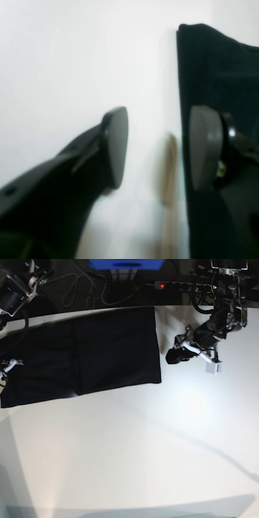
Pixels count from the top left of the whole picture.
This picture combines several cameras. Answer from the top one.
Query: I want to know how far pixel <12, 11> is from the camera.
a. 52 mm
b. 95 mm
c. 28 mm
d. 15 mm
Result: b.
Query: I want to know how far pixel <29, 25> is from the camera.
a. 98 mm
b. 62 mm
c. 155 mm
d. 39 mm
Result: a.
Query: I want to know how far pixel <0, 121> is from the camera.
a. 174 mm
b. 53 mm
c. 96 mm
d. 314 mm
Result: c.
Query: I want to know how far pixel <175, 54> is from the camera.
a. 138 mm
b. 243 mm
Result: a.
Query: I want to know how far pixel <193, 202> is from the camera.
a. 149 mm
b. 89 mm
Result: a.
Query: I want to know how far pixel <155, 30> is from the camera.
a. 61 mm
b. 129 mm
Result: b.
